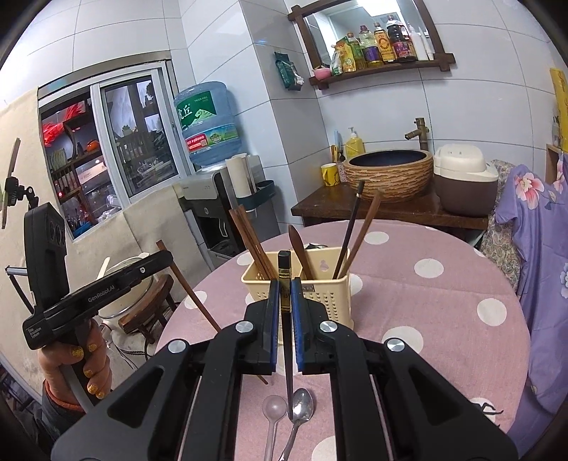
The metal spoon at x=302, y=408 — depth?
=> roughly 218 millimetres
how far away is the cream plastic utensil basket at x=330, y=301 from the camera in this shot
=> roughly 260 millimetres
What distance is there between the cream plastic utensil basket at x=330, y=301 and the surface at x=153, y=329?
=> roughly 630 millimetres
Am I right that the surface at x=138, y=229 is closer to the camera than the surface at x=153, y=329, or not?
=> no
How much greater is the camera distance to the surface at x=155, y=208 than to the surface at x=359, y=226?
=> roughly 307 millimetres
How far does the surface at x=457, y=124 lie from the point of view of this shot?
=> roughly 682 millimetres
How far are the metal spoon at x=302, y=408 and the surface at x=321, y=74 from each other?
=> roughly 1223 millimetres
